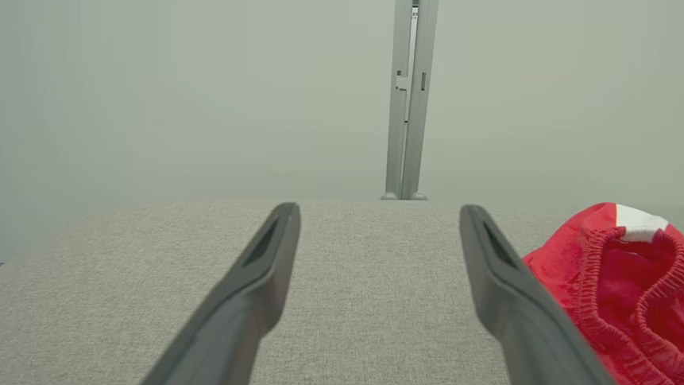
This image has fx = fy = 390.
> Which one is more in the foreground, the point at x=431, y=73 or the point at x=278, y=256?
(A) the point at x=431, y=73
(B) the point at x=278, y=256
B
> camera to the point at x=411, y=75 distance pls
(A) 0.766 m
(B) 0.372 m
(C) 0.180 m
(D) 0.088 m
A
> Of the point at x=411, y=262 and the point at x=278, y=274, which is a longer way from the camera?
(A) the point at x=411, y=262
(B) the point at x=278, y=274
A
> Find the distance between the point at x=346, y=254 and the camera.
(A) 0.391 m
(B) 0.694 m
A
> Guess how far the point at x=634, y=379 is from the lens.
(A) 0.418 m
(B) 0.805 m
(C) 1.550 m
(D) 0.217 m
D
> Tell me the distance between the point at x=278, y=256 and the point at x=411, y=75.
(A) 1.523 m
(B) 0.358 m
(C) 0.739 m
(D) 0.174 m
C
